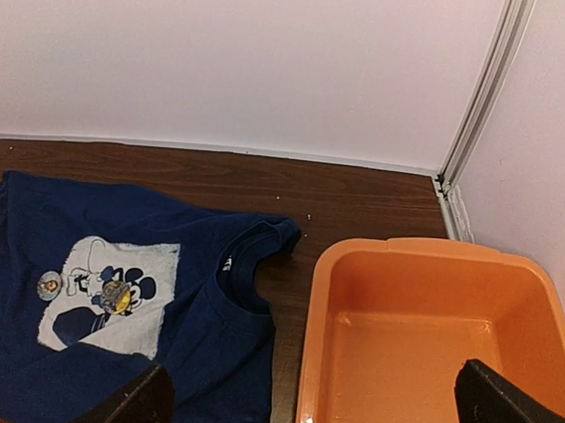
* **range to the clothing located at (x=113, y=281) from gripper tips:** 38.3 centimeters.
* **the orange tub located at (x=403, y=309) along-axis offset from the jaw tips:** 24.0 centimeters.
* **sideways move to the orange tub located at (x=403, y=309):** 11.0 centimeters to the right.
